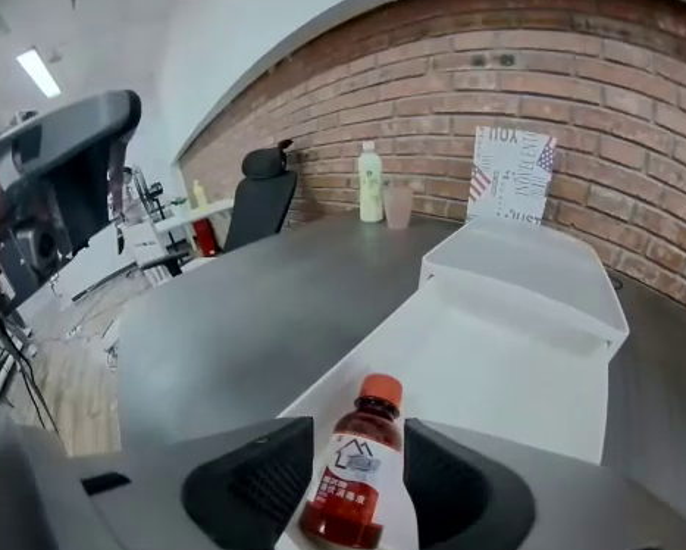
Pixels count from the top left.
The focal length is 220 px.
Prompt: distance from camera to the spot at (207,374)? Round it. Tell me briefly.
Response: Roughly 0.23 m.

Prompt: What's the z-distance of the spot at (159,377) from the camera? Round it. Tell me briefly.
Response: 0.22 m.

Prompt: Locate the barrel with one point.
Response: I can't find the barrel in this picture.

